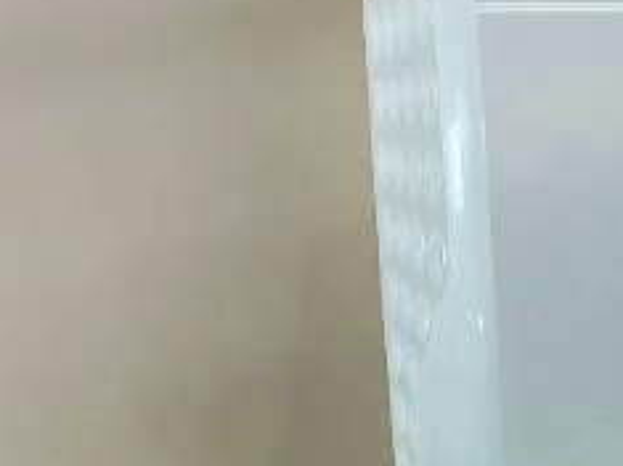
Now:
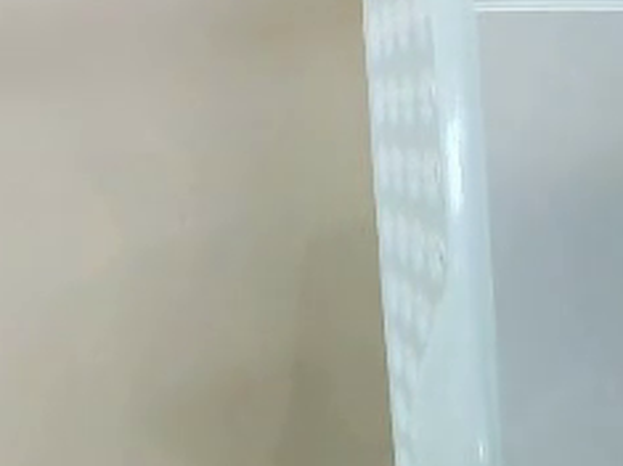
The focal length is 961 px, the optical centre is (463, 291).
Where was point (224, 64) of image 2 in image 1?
[225, 64]
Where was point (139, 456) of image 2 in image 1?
[140, 454]
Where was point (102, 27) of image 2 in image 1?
[103, 27]
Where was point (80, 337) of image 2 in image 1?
[82, 336]
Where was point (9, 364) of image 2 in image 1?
[10, 362]
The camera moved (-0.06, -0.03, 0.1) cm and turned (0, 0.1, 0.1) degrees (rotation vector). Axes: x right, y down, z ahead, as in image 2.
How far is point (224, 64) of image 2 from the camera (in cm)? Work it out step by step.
Match in image 1: (225, 64)
Lens distortion: too large to triangulate
Estimated depth ≈ 22.0 cm
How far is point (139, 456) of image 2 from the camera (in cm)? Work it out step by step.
Match in image 1: (140, 454)
Lens distortion: too large to triangulate
Estimated depth ≈ 23.4 cm
